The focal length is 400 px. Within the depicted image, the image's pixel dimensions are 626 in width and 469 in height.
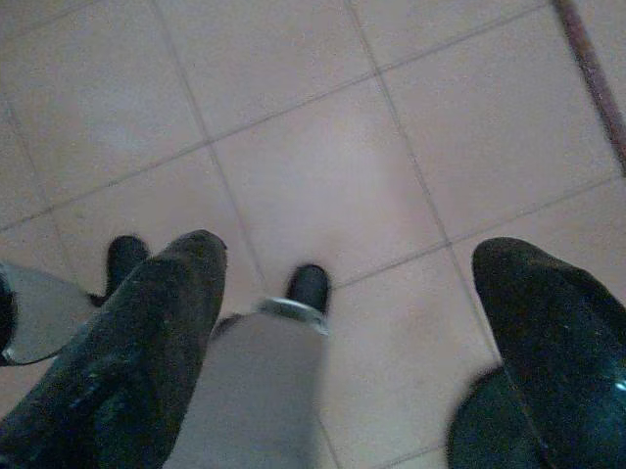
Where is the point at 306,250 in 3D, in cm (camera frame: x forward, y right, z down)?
(62.6, -1.1, 2.5)

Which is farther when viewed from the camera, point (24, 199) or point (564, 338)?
point (24, 199)

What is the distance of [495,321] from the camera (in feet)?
0.292

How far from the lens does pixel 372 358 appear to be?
628 millimetres

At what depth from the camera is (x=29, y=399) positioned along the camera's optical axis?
54mm

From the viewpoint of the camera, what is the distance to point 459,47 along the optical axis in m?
0.611

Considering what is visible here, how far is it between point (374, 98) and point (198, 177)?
1.004 feet

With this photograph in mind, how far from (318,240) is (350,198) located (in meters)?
0.082

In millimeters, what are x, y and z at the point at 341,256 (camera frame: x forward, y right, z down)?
(625, 45, 34)

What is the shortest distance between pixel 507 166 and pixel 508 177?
0.66 inches

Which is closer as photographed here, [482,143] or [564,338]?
[564,338]

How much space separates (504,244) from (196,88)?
0.632 metres

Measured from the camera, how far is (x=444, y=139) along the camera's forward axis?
614 millimetres

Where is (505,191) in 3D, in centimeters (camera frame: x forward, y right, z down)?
(61.1, 29.8, -6.7)

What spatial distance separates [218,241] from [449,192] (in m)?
0.570

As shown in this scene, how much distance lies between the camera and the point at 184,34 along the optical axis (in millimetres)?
632

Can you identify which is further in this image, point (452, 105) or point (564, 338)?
point (452, 105)

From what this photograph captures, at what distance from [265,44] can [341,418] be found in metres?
0.608

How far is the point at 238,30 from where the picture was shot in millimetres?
629

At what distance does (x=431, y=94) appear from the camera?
2.013 ft

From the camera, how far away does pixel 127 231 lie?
2.093ft
